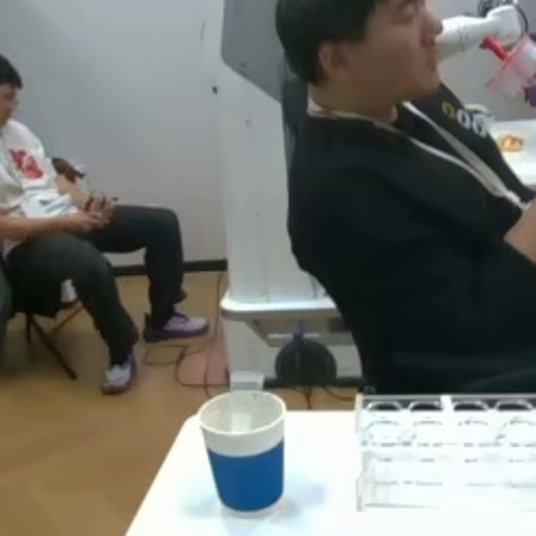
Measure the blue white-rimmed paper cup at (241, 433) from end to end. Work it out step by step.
Physical size ≈ 10.5 cm
Edge pixels: (241, 391), (241, 511)
Size in the image = 511 − 391 = 120 px
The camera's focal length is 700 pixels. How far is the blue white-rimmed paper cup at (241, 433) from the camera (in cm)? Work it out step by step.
Depth = focal length × physical size ÷ size in the image = 700 × 10.5 ÷ 120 = 61.2 cm
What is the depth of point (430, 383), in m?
1.014
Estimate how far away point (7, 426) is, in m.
2.333
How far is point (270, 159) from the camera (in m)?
2.131
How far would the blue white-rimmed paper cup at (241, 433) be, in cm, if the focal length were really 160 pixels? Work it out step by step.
Depth = focal length × physical size ÷ size in the image = 160 × 10.5 ÷ 120 = 14.0 cm
